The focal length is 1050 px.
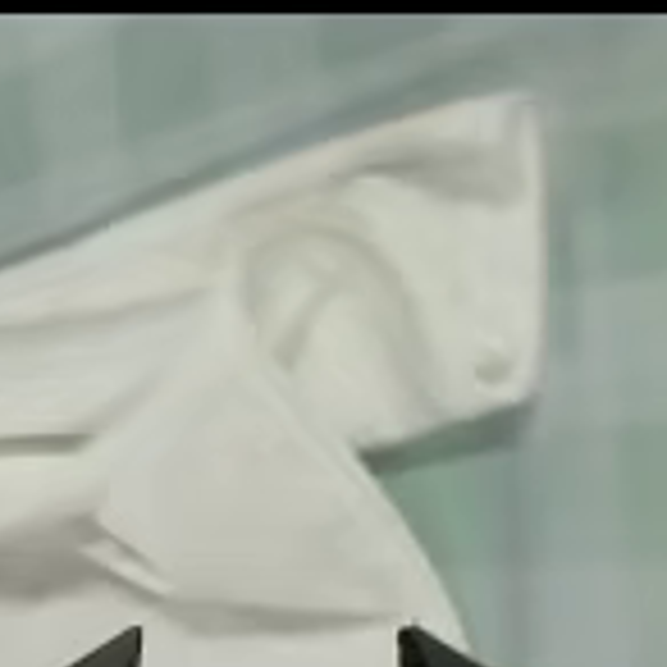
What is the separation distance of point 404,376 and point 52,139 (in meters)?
0.165

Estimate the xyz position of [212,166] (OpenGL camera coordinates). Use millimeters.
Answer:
(-40, 54, -348)

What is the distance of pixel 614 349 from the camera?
283 mm

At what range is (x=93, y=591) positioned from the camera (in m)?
0.368

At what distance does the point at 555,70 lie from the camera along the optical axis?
286 millimetres

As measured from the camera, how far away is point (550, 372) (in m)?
0.293

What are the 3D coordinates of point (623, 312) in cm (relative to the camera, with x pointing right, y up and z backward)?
(7.5, 0.5, -28.1)

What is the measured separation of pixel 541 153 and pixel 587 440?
0.256 ft

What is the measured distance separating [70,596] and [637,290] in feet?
0.743

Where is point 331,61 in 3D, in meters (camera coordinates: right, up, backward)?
(-0.001, 0.080, -0.321)

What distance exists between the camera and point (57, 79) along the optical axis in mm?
380

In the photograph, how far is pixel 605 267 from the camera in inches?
11.10

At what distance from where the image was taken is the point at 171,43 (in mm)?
351

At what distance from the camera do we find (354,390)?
1.062 feet

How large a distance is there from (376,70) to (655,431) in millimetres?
128

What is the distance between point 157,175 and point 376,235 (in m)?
0.088

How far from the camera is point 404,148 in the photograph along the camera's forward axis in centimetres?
31.1

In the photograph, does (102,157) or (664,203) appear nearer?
(664,203)

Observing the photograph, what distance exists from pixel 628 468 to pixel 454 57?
0.399 ft
